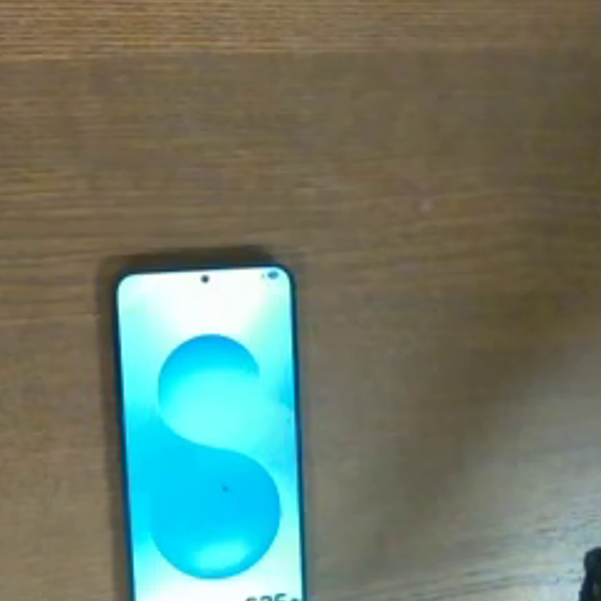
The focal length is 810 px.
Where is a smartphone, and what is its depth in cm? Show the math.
Position in the image: (204, 320)
Edges: (125, 460), (300, 452)
Size in the image = sqrt((300 - 125)^2 + (460 - 452)^2) = 175 px
Physical size: about 7.3 cm
Distance = focal length * physical size / size in the image = 810 * 7.3 / 175 = 33.8 cm
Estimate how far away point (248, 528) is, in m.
0.336
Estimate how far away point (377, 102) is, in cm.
34.6
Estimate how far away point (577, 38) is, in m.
0.363
